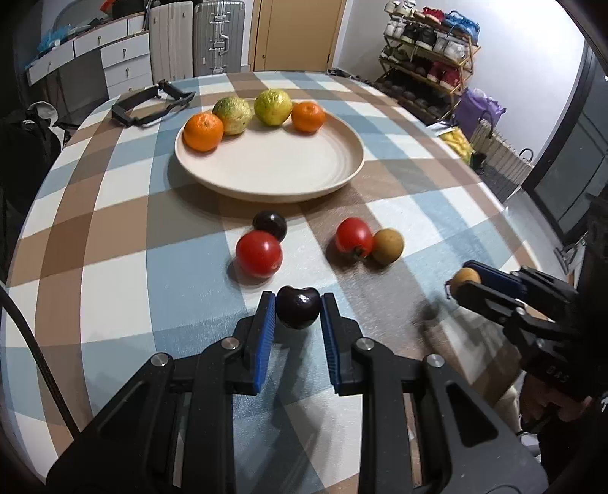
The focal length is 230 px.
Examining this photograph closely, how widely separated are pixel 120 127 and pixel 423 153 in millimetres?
481

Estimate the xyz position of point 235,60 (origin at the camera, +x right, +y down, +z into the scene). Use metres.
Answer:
(-0.446, -1.268, 1.278)

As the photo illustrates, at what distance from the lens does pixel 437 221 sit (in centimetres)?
22.1

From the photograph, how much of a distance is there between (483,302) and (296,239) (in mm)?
145

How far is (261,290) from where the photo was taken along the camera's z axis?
0.493ft

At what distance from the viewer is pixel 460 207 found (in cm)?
24.8

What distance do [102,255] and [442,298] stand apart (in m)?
0.285

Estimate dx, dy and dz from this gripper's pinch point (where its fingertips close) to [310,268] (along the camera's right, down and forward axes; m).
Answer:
(0.009, -0.013, 0.035)

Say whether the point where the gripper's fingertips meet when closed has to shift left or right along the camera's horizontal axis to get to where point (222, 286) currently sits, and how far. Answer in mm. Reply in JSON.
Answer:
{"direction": "left", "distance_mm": 50}

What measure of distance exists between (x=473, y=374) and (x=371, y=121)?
1.246ft

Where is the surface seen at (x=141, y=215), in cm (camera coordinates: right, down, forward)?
(-13.6, -2.0, 16.9)

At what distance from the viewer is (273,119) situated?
25.1cm

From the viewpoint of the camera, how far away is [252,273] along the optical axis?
14.0 cm

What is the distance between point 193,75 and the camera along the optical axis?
48.52 inches

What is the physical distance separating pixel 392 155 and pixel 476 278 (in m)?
0.210

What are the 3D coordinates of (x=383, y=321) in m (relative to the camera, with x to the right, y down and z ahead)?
(0.060, 0.059, 0.149)

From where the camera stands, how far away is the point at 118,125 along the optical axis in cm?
25.9

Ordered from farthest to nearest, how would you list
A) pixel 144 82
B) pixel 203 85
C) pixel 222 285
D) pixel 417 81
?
1. pixel 417 81
2. pixel 144 82
3. pixel 203 85
4. pixel 222 285

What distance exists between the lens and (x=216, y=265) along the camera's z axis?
15.6 centimetres

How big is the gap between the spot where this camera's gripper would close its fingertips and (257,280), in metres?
0.036

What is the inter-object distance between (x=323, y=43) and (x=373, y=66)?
2.084ft

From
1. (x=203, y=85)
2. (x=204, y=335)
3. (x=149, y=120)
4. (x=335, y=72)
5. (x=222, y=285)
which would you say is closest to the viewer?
(x=204, y=335)

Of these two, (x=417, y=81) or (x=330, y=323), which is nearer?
(x=330, y=323)

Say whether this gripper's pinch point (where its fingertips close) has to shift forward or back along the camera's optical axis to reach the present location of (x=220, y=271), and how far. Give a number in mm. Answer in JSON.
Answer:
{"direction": "forward", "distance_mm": 23}

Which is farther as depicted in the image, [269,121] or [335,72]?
[335,72]

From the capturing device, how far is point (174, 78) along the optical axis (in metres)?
1.174
